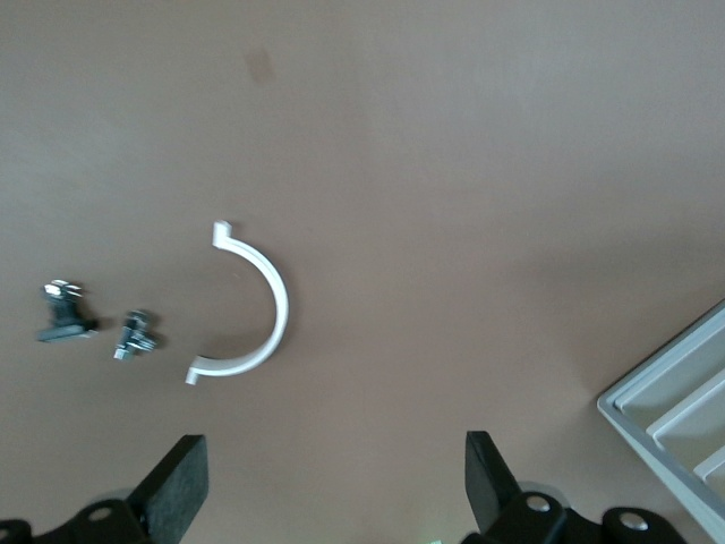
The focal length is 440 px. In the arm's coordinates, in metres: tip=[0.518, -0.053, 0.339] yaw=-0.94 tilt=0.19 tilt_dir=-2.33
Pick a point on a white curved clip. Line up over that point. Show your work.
White curved clip: at (202, 367)
Where the gripper would land: (346, 250)
Error right in the picture ≈ -0.173 m
Error up in the picture ≈ -0.131 m
Picture right, in the arm's axes = (cos(yaw), sin(yaw)) = (cos(-0.94), sin(-0.94)) = (0.590, -0.808)
Picture up, in the arm's axes = (-sin(yaw), cos(yaw)) = (0.808, 0.590)
Move = error right × picture right + error up × picture up = -0.173 × (0.590, -0.808) + (-0.131) × (0.808, 0.590) = (-0.208, 0.062) m
New position = tip + move = (0.518, -0.053) + (-0.208, 0.062) = (0.310, 0.009) m
Length of the move = √((-0.208)² + 0.062²) = 0.217 m
Lined up before the move (within 0.02 m)? 0.217 ≥ 0.02, so no
